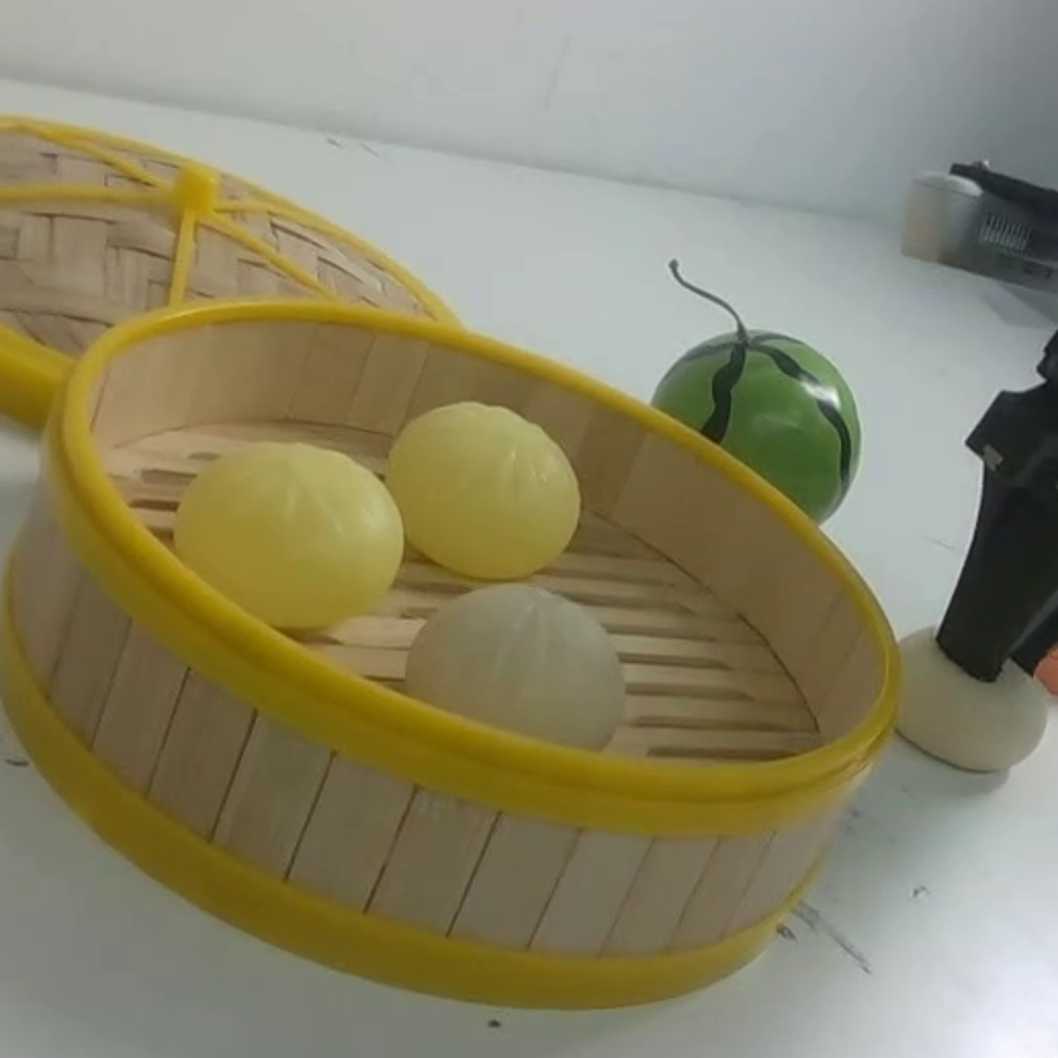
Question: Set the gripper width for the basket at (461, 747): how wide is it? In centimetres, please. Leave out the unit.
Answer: 20.0

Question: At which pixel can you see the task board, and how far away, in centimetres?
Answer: not in this picture

